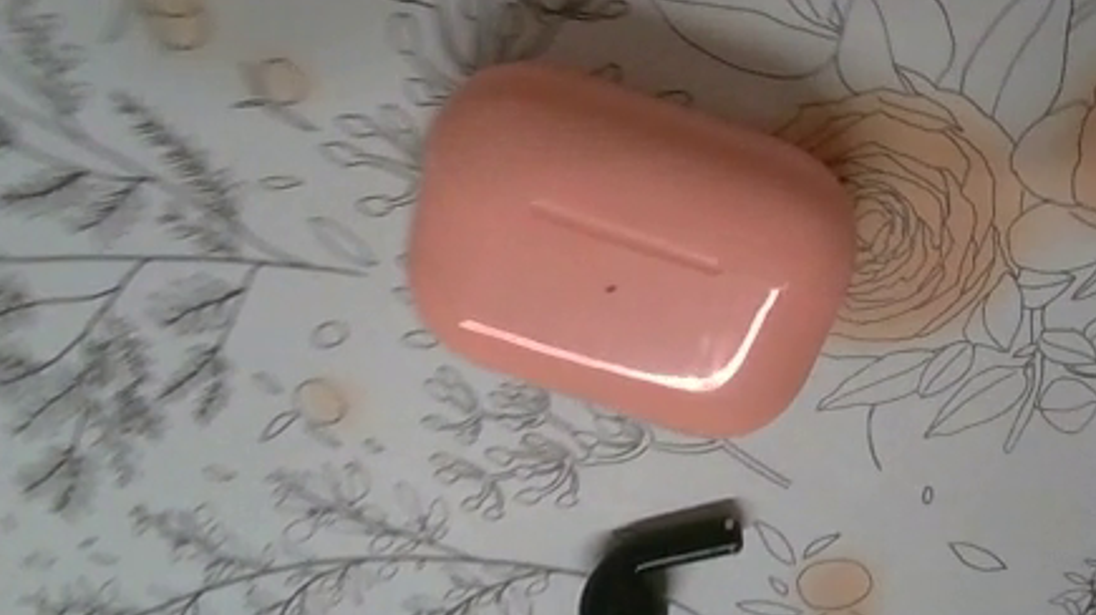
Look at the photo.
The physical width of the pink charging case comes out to 5.6 cm.
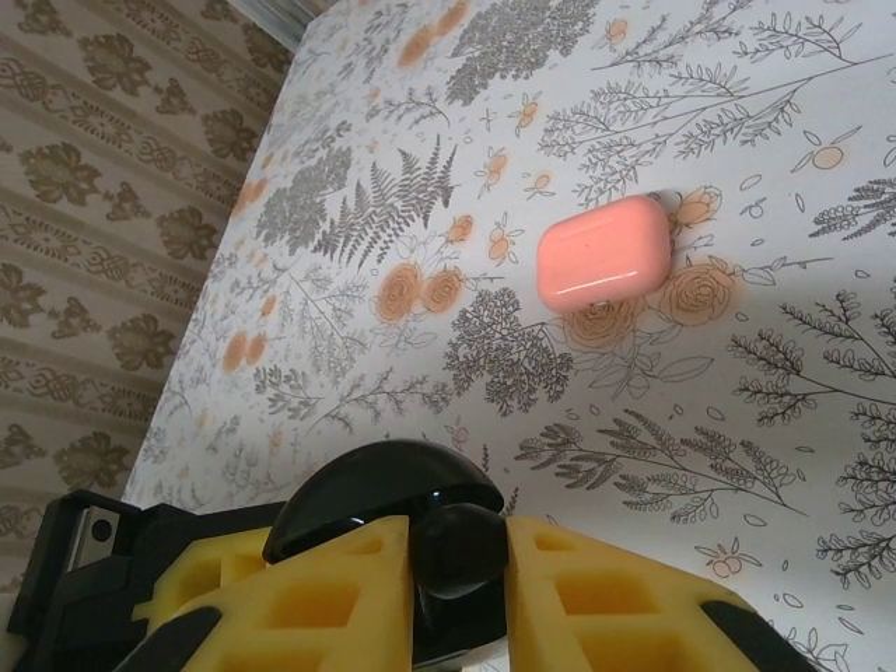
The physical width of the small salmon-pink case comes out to 4.1 cm.
